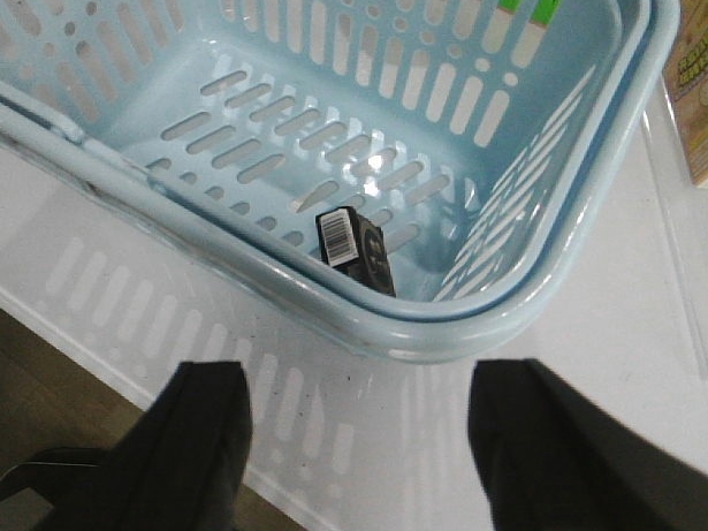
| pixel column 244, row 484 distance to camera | 0.335 m. |
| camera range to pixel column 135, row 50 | 0.383 m. |
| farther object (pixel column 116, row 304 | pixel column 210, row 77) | Pixel column 210, row 77. |
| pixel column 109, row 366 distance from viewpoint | 0.353 m. |
